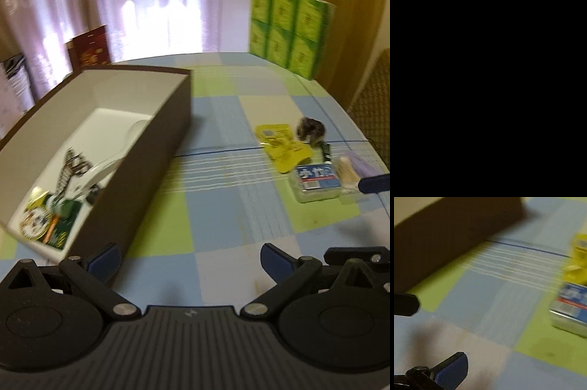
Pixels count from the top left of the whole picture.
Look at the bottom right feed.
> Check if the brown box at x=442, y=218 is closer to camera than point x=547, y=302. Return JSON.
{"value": false}
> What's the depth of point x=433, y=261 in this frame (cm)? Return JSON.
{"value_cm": 39}
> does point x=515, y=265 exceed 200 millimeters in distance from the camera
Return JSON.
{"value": true}
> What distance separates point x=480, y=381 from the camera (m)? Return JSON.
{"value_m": 0.26}
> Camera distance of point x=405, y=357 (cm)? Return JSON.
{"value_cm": 31}
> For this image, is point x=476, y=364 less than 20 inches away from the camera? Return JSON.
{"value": true}
